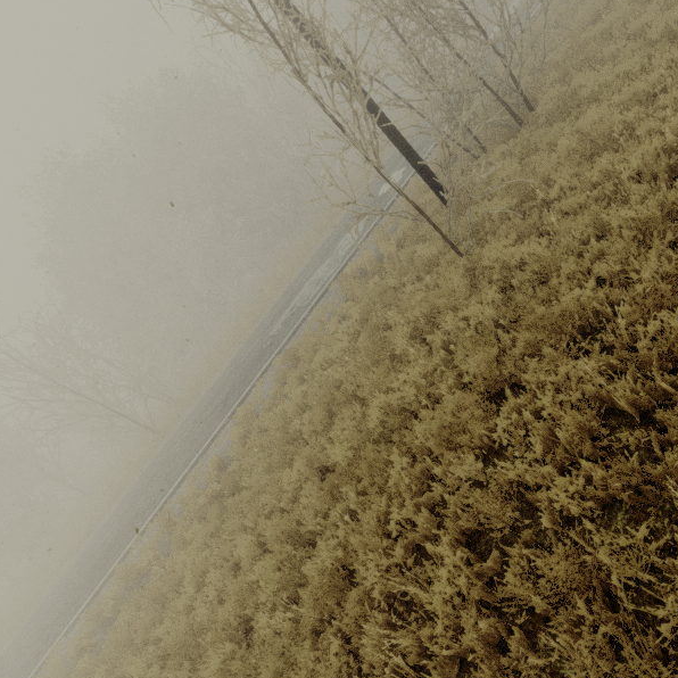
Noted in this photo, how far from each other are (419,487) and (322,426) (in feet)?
9.49

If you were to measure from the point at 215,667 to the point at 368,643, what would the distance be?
271 centimetres

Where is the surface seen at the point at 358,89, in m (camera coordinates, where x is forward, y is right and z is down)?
(5.27, 0.29, -3.62)

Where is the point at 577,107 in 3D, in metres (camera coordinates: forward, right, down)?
(7.76, 5.08, -4.94)

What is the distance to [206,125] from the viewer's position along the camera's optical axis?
3175 centimetres

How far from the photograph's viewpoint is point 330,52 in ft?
17.7

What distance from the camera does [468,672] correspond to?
3360 millimetres

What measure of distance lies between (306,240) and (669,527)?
25.0m

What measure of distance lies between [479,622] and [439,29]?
10782mm

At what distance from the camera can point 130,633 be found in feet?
27.2

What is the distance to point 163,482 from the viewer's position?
14249mm

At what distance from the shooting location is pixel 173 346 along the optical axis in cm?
3257

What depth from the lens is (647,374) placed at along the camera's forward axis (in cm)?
377

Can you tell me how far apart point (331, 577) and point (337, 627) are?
59cm

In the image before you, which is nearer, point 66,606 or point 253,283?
point 66,606

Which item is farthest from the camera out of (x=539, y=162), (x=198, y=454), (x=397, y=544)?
(x=198, y=454)

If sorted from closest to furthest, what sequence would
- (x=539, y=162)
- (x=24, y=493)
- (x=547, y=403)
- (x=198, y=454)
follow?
(x=547, y=403) → (x=539, y=162) → (x=198, y=454) → (x=24, y=493)

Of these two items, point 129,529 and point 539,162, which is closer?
point 539,162

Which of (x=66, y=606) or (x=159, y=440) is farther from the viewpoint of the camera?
(x=159, y=440)

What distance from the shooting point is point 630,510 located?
10.5 feet

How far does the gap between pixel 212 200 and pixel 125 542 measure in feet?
82.3

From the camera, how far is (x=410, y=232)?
10.2 metres

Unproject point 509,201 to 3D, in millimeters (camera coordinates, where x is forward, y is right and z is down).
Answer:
(7426, 3470, -2802)
